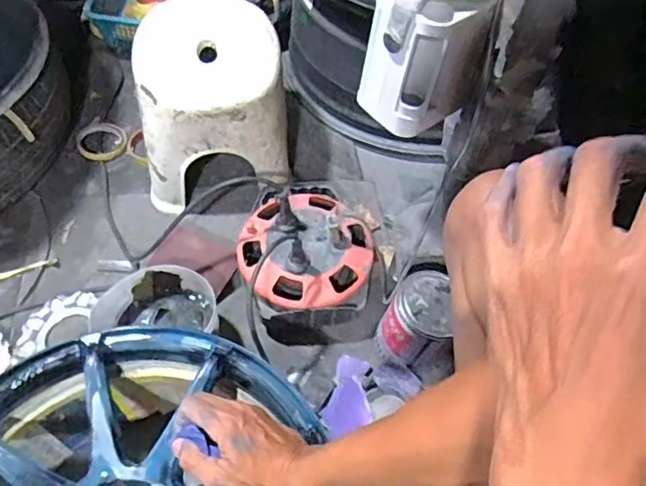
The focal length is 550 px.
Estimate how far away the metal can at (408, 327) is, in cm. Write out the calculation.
Endpoints: (420, 270), (424, 386)
Actual size ~ 16.8 cm
Size in the image = sqrt((424 - 420)**2 + (386 - 270)**2) = 116 px
Depth = focal length * actual size / size in the image = 550 * 16.8 / 116 = 79.7 cm
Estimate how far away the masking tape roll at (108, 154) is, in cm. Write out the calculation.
Endpoints: (75, 141), (127, 141)
Actual size ~ 9.6 cm
Size in the image = 127 - 75 = 52 px
Depth = focal length * actual size / size in the image = 550 * 9.6 / 52 = 101.5 cm
